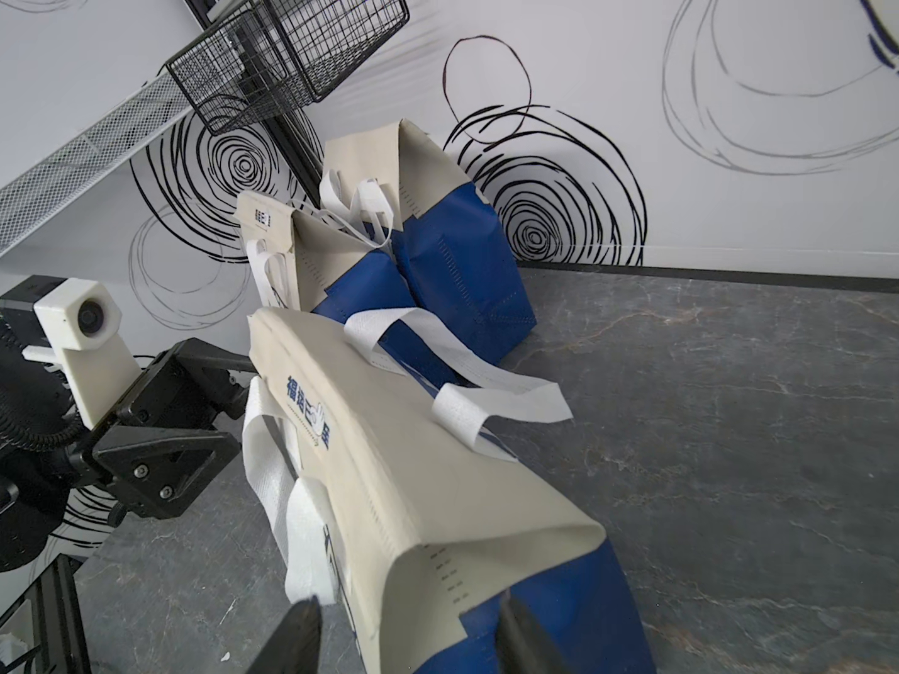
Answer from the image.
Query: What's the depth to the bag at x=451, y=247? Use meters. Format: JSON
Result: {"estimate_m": 0.415}
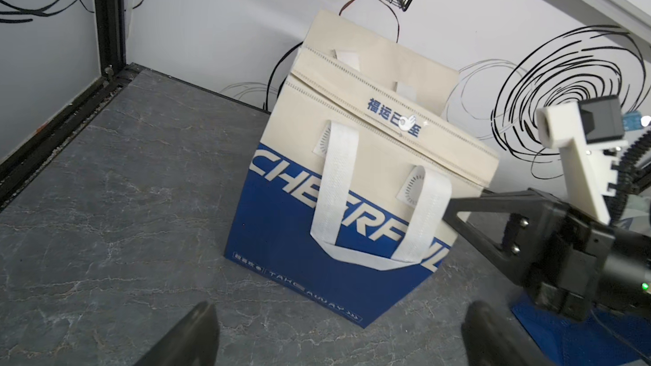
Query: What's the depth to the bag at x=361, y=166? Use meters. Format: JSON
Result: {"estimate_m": 0.251}
